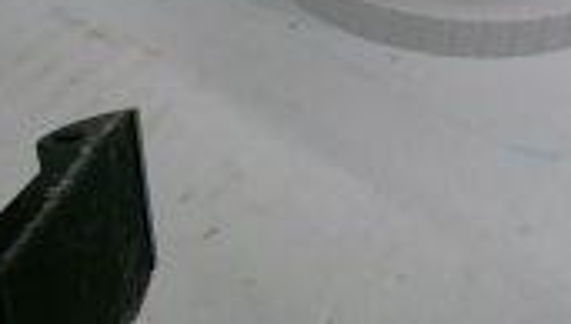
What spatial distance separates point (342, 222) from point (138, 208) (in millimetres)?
97

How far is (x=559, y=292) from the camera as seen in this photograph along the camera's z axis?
181mm

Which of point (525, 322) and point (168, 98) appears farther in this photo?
point (168, 98)

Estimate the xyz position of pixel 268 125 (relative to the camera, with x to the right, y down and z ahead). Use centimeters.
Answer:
(-0.4, -1.1, 22.5)

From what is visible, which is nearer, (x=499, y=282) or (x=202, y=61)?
(x=499, y=282)

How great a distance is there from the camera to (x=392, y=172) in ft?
0.690

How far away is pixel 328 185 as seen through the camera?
0.682 ft

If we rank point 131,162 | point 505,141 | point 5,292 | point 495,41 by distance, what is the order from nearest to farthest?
point 5,292, point 131,162, point 505,141, point 495,41

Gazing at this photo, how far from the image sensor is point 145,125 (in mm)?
227

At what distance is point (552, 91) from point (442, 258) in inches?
2.97

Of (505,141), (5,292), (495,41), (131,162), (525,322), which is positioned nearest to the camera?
(5,292)

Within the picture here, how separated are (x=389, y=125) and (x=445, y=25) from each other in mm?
41

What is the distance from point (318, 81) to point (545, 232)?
86mm

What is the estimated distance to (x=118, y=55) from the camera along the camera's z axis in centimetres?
24.9

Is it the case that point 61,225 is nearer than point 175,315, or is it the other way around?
point 61,225

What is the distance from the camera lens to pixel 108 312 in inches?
3.77

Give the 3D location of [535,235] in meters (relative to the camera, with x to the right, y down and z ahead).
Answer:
(0.069, 0.020, 0.193)

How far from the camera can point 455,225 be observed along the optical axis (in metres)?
0.197

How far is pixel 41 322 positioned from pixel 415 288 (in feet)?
0.402

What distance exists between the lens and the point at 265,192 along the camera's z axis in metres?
0.208

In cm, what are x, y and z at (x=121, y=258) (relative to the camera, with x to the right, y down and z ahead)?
(-2.2, 1.4, 10.2)

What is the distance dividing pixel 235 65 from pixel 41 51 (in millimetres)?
65

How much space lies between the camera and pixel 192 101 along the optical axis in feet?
0.763
